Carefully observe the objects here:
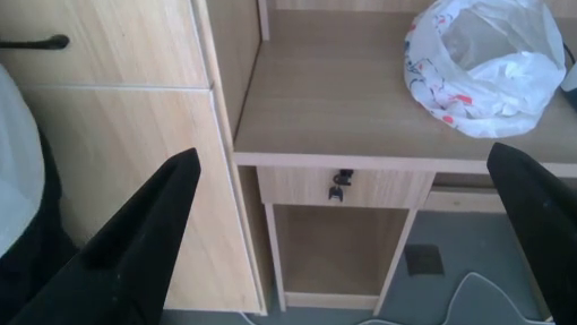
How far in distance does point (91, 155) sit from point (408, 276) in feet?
2.81

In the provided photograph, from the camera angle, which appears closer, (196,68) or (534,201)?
(534,201)

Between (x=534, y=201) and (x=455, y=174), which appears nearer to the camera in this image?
(x=534, y=201)

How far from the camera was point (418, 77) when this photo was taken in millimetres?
553

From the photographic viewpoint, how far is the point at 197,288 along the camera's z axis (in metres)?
0.83

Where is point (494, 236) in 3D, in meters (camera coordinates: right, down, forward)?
(0.631, 0.226, 1.091)

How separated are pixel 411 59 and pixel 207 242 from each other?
0.48m

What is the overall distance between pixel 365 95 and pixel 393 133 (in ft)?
0.29

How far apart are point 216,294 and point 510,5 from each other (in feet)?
2.69

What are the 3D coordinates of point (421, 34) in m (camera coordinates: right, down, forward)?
(0.207, -0.198, 0.574)

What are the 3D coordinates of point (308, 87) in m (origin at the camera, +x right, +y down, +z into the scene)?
(0.033, -0.120, 0.608)

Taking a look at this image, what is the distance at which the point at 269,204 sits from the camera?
636 millimetres

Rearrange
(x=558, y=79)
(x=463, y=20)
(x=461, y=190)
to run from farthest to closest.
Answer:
(x=463, y=20) > (x=461, y=190) > (x=558, y=79)

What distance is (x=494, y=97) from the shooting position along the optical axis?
482 millimetres

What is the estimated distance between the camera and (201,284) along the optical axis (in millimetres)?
821

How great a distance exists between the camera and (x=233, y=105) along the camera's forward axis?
523mm

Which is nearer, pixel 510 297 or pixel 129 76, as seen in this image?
pixel 129 76

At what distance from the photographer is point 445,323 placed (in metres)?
0.94

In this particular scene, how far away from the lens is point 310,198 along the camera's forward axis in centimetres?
59.1

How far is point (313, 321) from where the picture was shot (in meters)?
0.96

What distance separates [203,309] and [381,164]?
0.65m

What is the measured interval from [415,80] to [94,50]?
42.7cm

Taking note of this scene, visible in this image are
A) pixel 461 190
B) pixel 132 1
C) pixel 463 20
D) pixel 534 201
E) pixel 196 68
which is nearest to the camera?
pixel 534 201
